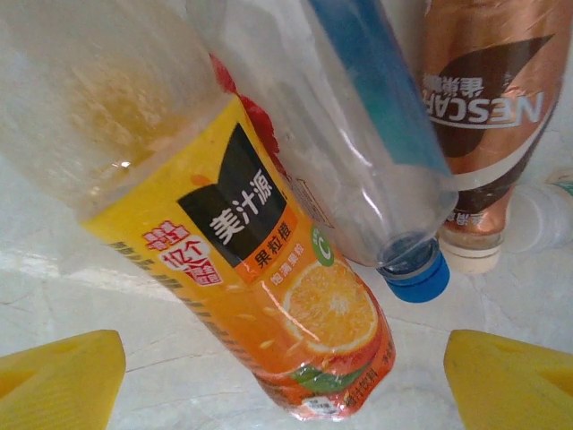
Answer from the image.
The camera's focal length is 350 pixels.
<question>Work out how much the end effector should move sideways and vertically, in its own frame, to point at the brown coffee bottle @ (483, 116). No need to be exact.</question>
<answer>Shift 8 cm to the right and 5 cm up.</answer>
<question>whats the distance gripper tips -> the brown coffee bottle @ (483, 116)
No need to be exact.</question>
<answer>12 cm from the fingertips.</answer>
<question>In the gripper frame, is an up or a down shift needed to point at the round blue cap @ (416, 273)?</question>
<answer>For pointing at the round blue cap @ (416, 273), the required vertical shift in gripper coordinates is down.</answer>
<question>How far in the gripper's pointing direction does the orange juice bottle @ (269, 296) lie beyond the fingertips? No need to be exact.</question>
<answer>Looks like 2 cm.</answer>
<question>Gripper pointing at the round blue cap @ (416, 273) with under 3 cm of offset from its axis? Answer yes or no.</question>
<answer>no</answer>
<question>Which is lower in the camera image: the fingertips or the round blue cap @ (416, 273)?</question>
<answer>The fingertips are lower in the camera image.</answer>
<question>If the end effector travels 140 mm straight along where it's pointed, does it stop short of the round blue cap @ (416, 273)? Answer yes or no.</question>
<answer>no</answer>
